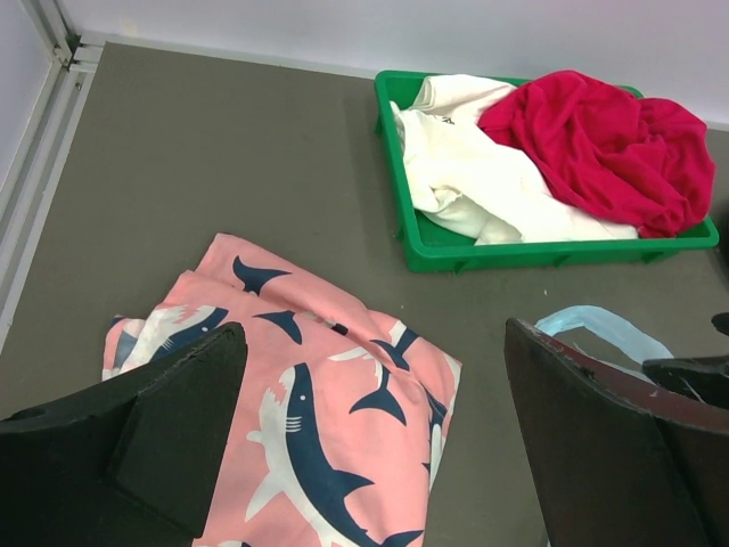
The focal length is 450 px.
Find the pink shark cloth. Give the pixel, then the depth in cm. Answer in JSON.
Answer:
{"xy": [309, 399], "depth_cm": 33.7}

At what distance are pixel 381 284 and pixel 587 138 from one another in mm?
305

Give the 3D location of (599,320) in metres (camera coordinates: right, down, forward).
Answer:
(0.199, 0.040, 0.383)

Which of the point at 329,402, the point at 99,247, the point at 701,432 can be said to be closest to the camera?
the point at 701,432

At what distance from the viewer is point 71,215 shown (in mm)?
427

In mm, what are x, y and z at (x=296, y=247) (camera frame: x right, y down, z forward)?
(-76, -27, 458)

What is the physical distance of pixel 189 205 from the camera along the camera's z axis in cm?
45.6

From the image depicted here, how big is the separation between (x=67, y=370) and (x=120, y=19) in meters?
0.43

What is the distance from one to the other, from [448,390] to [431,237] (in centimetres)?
17.3

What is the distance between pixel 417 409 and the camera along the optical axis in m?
0.35

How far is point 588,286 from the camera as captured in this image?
0.51 metres

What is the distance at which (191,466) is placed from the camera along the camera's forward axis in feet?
0.35

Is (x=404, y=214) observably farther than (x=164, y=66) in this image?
No

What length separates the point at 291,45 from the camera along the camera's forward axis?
1.880 feet

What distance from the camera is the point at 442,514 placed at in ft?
1.23

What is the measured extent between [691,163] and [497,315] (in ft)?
0.98

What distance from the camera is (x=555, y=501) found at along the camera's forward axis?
0.10 meters

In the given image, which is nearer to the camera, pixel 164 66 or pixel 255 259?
pixel 255 259
